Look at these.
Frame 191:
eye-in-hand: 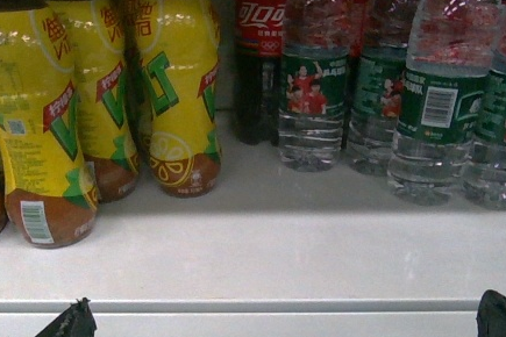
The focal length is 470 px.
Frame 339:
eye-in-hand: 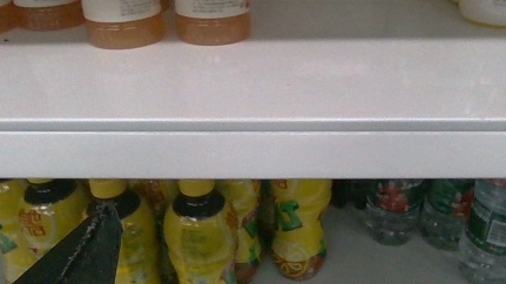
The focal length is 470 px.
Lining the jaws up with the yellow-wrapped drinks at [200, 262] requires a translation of 6.6 cm to the left and 24.2 cm down.
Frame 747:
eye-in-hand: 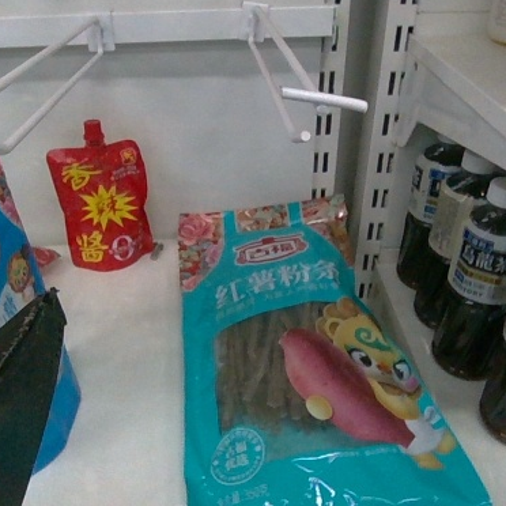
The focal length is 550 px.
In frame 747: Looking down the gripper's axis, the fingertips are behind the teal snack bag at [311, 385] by 20.7 cm.
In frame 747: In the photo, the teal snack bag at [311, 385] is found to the right of the gripper.
